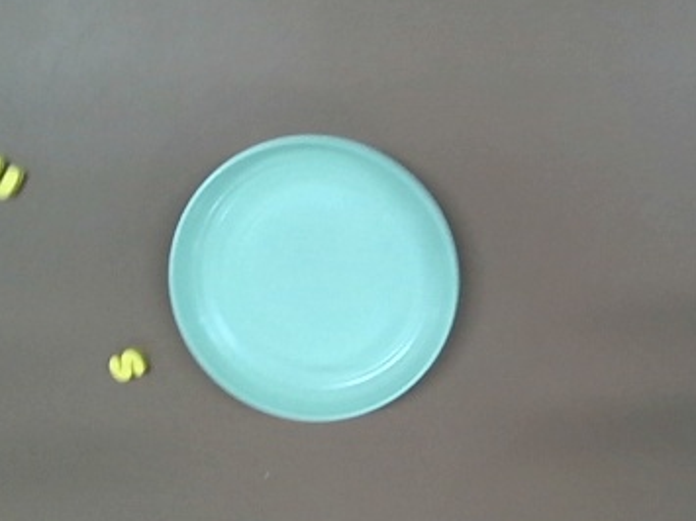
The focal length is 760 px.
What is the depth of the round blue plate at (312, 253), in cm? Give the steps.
Real size ≈ 19.7 cm
Edges: (169, 278), (457, 278)
Apparent size = 457 - 169 = 288 px
Distance = focal length * real size / apparent size = 760 * 19.7 / 288 = 52.0 cm
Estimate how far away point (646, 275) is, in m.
0.54
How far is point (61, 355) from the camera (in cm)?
56.0
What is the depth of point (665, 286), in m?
0.55
